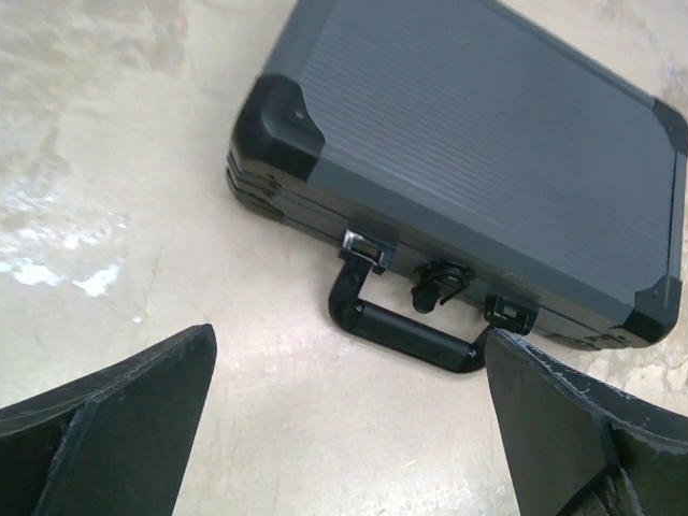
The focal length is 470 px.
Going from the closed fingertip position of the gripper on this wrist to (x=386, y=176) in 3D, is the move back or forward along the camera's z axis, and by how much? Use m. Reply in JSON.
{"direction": "forward", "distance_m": 0.124}

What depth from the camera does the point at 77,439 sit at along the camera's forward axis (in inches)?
3.19

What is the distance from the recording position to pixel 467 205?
28.4 cm

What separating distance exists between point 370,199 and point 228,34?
212 mm

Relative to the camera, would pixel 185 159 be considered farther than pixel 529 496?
Yes

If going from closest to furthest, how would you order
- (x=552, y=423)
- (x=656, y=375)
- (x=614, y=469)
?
(x=614, y=469), (x=552, y=423), (x=656, y=375)

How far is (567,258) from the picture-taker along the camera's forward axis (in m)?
0.298

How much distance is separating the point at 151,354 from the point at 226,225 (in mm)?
230

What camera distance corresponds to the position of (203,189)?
1.121 feet

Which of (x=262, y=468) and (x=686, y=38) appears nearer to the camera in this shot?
(x=262, y=468)

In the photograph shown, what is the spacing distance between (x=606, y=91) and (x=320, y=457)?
1.151ft

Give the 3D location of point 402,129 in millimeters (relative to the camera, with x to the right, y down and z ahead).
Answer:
(37, -79, 286)

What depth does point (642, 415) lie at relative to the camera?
7.6 cm

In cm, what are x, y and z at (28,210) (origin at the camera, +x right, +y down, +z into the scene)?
(-20.0, -3.0, 30.6)

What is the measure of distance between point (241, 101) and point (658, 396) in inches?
17.90

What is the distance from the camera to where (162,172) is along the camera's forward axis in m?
0.336

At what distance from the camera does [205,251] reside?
1.085 feet

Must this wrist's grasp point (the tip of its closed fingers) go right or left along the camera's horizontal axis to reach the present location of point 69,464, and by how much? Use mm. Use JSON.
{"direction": "left", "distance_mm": 48}

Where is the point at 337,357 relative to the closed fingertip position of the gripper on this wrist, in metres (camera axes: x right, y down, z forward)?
(-0.007, 0.047, 0.190)

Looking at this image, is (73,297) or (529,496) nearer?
(529,496)

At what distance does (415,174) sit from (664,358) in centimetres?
34.1

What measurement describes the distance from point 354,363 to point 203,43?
0.275 m

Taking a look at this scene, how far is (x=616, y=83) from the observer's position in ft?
1.180

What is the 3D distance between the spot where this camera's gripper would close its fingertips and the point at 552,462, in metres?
0.071

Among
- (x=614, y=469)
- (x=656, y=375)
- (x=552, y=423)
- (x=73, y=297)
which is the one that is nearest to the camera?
(x=614, y=469)

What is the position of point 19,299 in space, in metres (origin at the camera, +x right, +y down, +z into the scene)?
(-0.196, 0.025, 0.292)

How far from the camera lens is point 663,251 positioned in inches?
12.86
